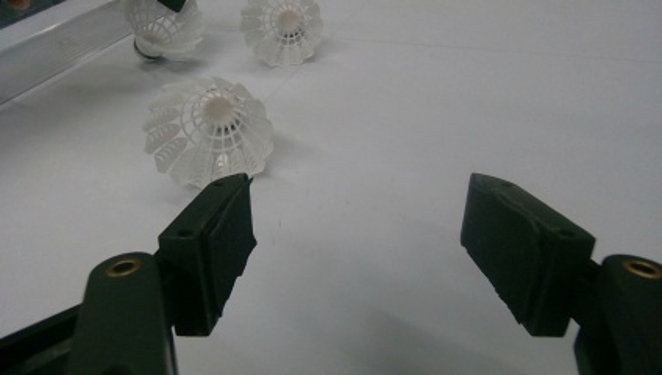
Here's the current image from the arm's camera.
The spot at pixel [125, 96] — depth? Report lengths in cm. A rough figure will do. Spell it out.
Twenty-nine centimetres.

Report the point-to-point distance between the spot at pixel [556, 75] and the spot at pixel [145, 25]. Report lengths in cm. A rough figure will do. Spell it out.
Thirty-two centimetres.

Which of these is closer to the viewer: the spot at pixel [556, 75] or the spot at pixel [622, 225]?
The spot at pixel [622, 225].

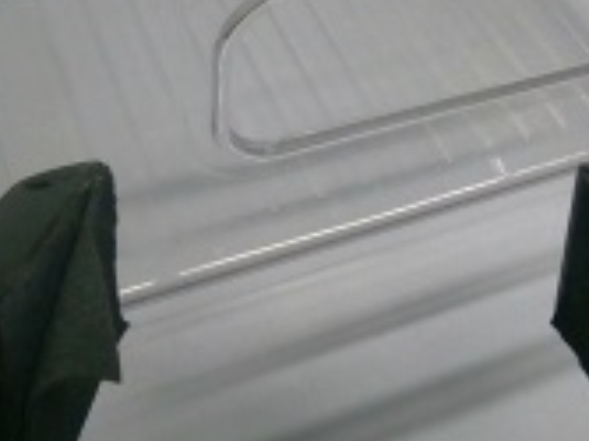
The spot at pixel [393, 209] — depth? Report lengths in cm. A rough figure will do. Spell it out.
Seventeen centimetres.

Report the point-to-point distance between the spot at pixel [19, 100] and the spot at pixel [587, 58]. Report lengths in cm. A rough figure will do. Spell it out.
Fifteen centimetres.

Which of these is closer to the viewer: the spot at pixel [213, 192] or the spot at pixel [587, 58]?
The spot at pixel [213, 192].

